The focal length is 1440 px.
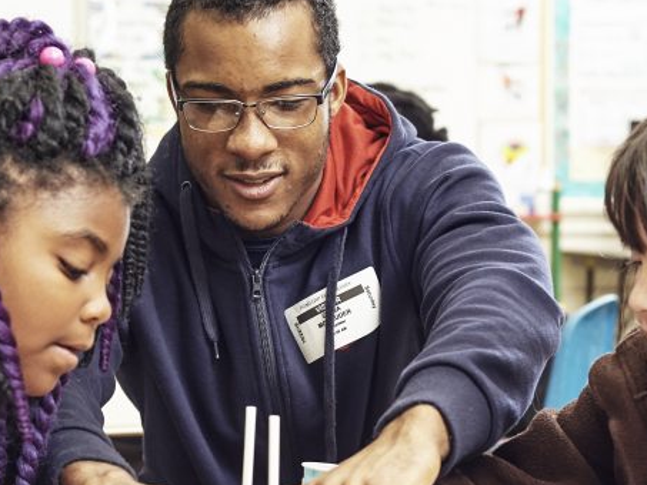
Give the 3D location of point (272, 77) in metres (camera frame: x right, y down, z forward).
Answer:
(-0.06, -0.20, 1.76)

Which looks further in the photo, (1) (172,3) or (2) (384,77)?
(2) (384,77)

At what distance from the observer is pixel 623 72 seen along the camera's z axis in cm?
516

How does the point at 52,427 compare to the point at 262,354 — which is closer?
the point at 52,427

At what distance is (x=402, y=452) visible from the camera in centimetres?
133

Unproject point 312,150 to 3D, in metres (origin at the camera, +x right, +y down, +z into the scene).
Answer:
(-0.01, -0.12, 1.82)

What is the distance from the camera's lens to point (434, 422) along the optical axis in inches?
54.2

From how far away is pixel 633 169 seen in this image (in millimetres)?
1328

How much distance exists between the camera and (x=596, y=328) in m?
3.48

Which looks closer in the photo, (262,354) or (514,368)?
(514,368)

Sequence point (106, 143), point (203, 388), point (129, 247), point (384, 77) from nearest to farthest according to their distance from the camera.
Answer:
point (106, 143) < point (129, 247) < point (203, 388) < point (384, 77)

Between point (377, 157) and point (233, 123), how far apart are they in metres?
0.24

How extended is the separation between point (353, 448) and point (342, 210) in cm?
32

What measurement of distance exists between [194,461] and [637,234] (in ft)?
2.59

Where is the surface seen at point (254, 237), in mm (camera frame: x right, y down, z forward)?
(-89, -6, 1868)

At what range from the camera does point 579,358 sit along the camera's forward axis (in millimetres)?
3387

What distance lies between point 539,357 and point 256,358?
43 cm

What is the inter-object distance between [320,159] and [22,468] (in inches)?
24.8

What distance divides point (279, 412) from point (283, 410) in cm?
1

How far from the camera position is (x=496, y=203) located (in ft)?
5.98

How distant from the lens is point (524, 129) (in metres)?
5.09

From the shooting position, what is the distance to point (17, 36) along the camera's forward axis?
139cm

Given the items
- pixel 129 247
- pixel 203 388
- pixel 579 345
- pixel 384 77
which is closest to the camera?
pixel 129 247
